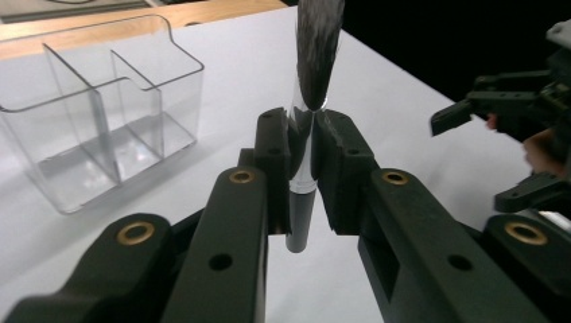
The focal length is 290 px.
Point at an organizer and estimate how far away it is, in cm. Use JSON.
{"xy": [74, 128], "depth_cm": 17.1}
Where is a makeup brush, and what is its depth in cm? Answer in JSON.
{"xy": [311, 53], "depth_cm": 8.4}
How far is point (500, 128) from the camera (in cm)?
27.3
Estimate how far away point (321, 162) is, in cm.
10.8
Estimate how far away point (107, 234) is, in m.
0.061
